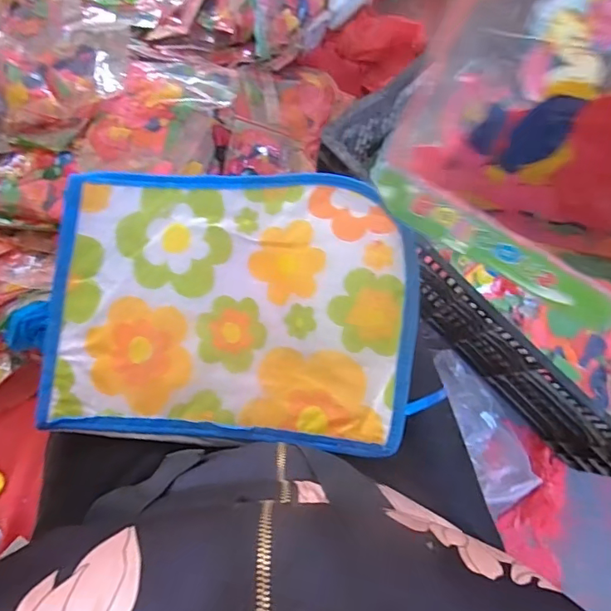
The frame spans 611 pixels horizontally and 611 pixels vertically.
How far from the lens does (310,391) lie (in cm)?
36.3

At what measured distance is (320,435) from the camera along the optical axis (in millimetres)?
356

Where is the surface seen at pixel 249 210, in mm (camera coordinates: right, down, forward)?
(-43, -73, 381)

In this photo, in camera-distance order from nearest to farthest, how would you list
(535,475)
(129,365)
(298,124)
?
(129,365), (535,475), (298,124)

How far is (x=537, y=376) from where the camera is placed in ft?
2.109

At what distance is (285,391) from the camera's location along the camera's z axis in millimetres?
367

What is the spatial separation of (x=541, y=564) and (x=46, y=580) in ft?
2.468

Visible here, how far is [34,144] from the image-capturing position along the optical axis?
0.771 m

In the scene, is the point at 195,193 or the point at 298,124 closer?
the point at 195,193

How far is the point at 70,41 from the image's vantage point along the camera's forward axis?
822 mm

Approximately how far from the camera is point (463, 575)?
21.1cm

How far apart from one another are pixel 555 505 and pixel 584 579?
12.2cm

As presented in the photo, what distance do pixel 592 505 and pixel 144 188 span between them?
800 mm

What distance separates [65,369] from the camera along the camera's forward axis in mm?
357

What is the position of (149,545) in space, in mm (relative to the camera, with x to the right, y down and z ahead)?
(-68, 105, 216)

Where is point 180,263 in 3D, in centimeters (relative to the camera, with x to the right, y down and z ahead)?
(-9.5, -3.2, 37.6)

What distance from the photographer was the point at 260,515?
0.212 m

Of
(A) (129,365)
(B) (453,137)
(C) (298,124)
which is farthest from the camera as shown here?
(C) (298,124)

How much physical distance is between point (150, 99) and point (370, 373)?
2.101 feet

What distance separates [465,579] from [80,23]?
96.3cm

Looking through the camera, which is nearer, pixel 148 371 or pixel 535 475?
pixel 148 371

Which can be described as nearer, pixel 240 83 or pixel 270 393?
pixel 270 393

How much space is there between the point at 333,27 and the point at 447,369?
2.148 feet
